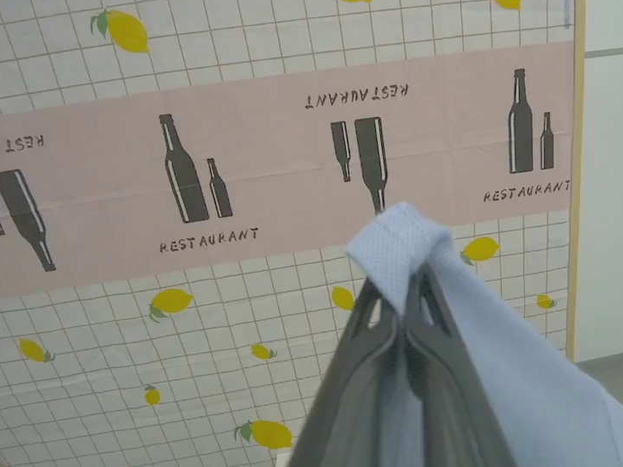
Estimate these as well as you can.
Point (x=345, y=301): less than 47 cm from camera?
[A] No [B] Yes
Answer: A
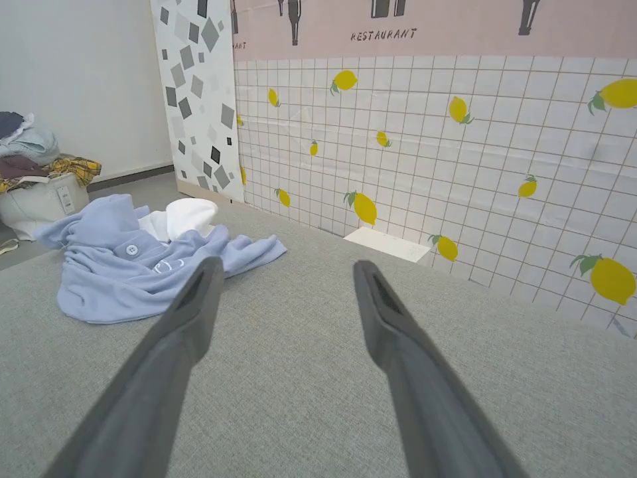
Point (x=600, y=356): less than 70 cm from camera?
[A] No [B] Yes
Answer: B
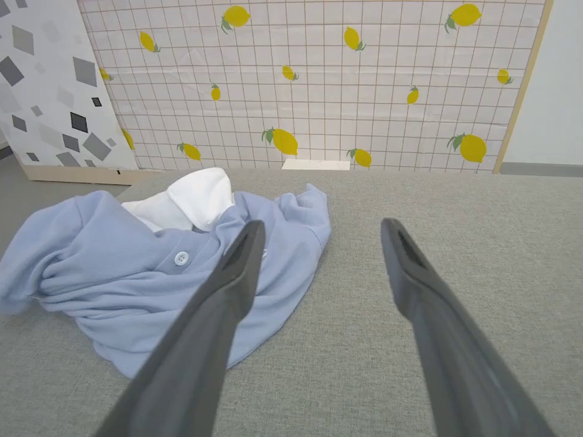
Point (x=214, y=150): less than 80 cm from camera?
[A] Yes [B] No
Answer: B
